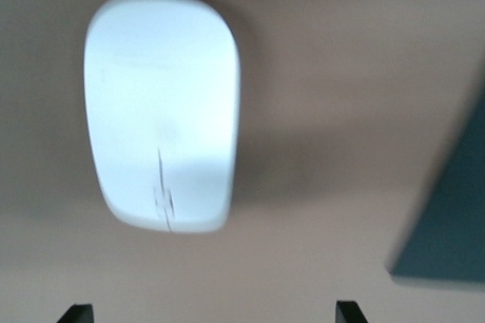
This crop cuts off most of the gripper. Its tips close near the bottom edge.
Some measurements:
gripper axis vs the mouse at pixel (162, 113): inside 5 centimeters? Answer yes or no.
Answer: no
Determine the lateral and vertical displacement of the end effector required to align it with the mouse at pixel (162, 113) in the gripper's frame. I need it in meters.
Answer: left: 0.023 meters and up: 0.079 meters
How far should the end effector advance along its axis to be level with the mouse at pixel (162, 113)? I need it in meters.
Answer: 0.013 meters
